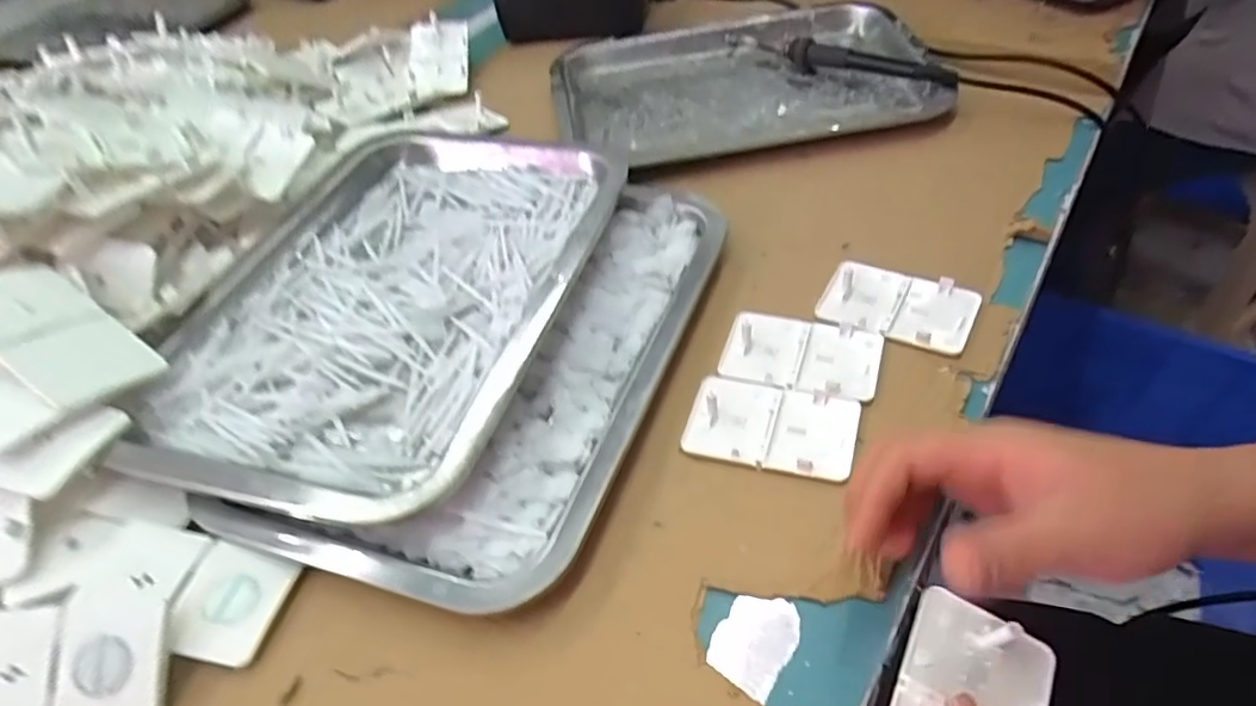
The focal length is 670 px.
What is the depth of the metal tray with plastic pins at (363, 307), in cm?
39.5
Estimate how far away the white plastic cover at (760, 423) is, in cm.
34.8
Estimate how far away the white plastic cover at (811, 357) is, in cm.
37.6
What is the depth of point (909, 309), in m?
0.387
